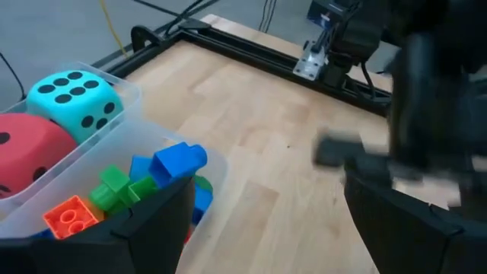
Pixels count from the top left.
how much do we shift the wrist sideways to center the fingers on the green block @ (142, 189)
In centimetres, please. About 11.6cm left, I think.
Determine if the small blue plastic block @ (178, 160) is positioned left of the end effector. yes
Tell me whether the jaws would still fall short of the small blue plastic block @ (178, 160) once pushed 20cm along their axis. no
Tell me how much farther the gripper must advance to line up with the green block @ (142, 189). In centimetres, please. Approx. 12.3cm.
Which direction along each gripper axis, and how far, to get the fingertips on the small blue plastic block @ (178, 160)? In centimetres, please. Move the gripper 7.7cm left, 4.7cm down and 12.4cm forward.
